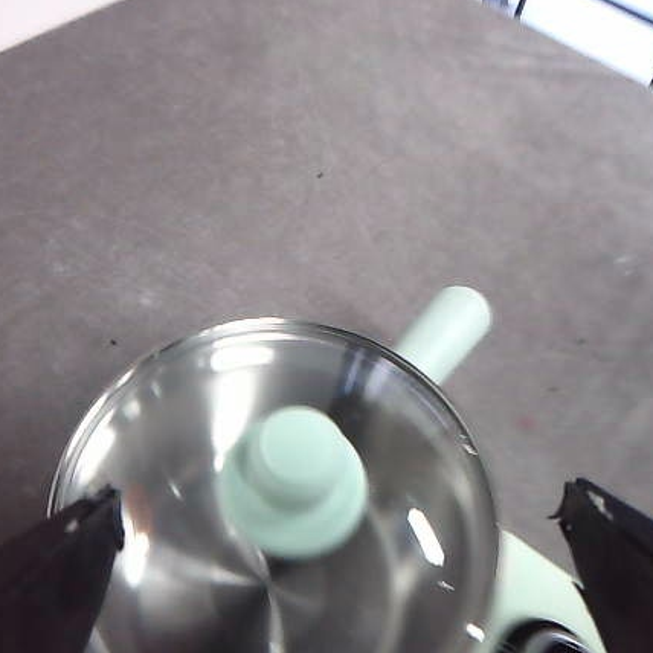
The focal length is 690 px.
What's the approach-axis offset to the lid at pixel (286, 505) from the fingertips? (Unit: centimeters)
7.9
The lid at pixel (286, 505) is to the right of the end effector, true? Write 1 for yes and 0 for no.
0
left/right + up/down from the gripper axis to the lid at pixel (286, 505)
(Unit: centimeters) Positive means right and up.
[-1.9, -5.4]
